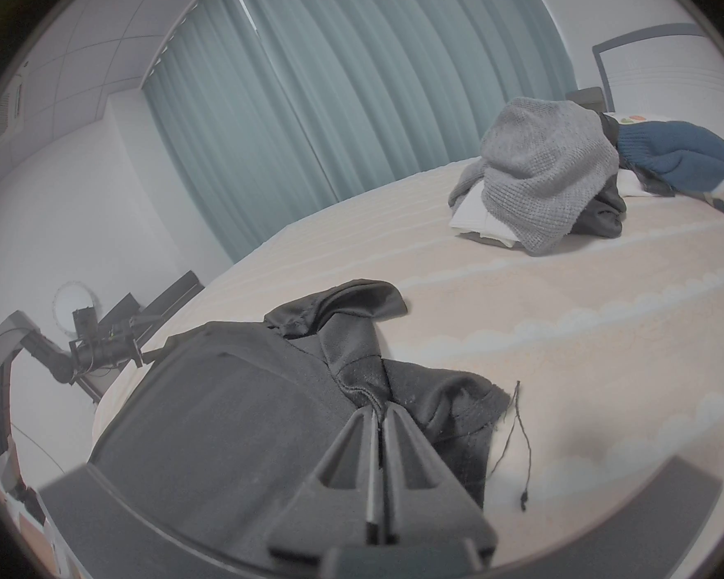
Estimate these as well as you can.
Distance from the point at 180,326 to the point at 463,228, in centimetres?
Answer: Roughly 73cm.
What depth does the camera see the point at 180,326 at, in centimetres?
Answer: About 51cm from the camera.
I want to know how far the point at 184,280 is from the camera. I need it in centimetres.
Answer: Maybe 179cm.
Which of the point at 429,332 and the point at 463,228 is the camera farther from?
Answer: The point at 463,228.
